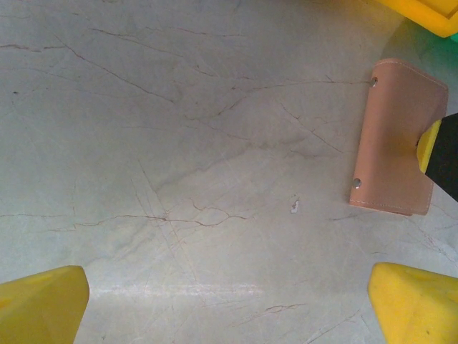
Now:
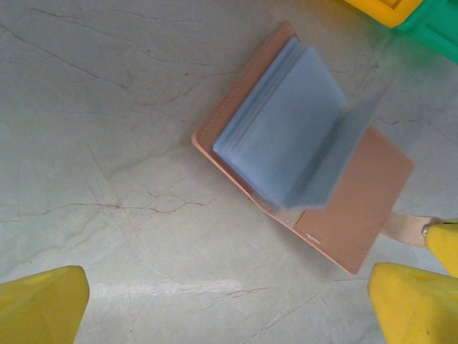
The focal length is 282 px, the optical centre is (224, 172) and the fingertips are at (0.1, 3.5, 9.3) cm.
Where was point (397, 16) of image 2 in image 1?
[451, 26]
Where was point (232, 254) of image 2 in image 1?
[273, 268]
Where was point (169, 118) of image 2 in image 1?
[215, 132]
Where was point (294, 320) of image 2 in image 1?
[333, 339]
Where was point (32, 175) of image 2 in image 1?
[87, 188]
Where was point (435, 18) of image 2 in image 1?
out of view
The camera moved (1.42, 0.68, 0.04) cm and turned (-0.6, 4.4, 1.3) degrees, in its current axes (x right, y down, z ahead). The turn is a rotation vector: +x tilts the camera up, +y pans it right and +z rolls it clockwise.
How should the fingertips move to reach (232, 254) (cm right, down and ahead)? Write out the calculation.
In image 1: (273, 268)
Lens distortion: small
With the camera's turn undone = (273, 268) rotated by (0.6, -4.4, -1.3) degrees = (253, 263)
Disparity in x = 253 - 232 = 21 px
Pixels from centre = 253 - 224 = 29 px
Depth = (focal length * move right - pixels from centre * move ahead) / disparity = (282 * 1.42 - 29 * 0.04) / 21 = (400.44 - 1.16) / 21 = 399.28 / 21 = 19.0 cm
Right of the camera = (x - centre x) * depth / focal length = (232 - 224) * 19.0 / 282 = 0.5 cm
Down from the camera = (y - centre y) * depth / focal length = (254 - 172) * 19.0 / 282 = 5.5 cm
From the fingertips = (right, down, depth) - fingertips = (0.5, 5.5, 19.0) - (0.1, 3.5, 9.3) = (0.4, 2.0, 9.7) cm
Would the fingertips close on that exact spot? no
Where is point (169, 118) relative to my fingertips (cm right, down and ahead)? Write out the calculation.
In image 1: (215, 132)
Lens distortion: small
With the camera's turn undone = (215, 132) rotated by (0.6, -4.4, -1.3) degrees = (192, 129)
Disparity in x = 192 - 169 = 23 px
Pixels from centre = 192 - 224 = -32 px
Depth = (focal length * move right - pixels from centre * move ahead) / disparity = (282 * 1.42 - (-32) * 0.04) / 23 = (400.44 - (-1.28)) / 23 = 401.72 / 23 = 17.5 cm
Right of the camera = (x - centre x) * depth / focal length = (169 - 224) * 17.5 / 282 = -3.4 cm
Down from the camera = (y - centre y) * depth / focal length = (118 - 172) * 17.5 / 282 = -3.4 cm
From the fingertips = (right, down, depth) - fingertips = (-3.4, -3.4, 17.5) - (0.1, 3.5, 9.3) = (-3.5, -6.9, 8.2) cm
Would the fingertips close on that exact spot? no
